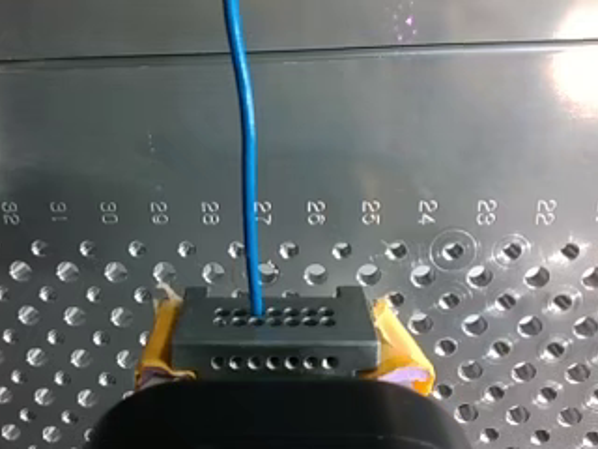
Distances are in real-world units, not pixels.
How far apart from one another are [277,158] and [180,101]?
0.131 ft

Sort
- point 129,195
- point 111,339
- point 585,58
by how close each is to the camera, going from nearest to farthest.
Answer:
point 585,58
point 129,195
point 111,339

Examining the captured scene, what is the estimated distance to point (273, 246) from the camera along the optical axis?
0.215 meters

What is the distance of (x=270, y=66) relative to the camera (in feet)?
0.637

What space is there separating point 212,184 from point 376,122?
0.063 meters

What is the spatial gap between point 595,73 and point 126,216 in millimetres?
170

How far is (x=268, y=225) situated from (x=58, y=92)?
9.0 cm

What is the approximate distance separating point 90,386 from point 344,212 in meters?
0.135

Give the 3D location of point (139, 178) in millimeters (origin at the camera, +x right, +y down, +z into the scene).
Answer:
(-60, -17, 209)

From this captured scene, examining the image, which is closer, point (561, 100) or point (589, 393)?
point (561, 100)

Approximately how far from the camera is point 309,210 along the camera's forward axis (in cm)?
20.9

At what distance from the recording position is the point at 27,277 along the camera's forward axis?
225 mm

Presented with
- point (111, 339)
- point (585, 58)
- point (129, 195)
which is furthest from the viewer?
point (111, 339)

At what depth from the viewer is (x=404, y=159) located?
0.662 feet

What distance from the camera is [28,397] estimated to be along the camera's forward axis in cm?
24.4

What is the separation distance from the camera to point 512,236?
208mm

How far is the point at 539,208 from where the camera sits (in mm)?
204

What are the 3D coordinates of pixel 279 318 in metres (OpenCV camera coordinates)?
(-0.004, 0.019, 0.110)

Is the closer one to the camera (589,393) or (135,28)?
(135,28)

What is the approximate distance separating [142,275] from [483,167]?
0.134 meters

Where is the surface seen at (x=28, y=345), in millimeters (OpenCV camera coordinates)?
(-116, 52, 235)

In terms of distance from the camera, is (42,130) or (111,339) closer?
(42,130)

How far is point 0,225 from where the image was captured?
219 millimetres
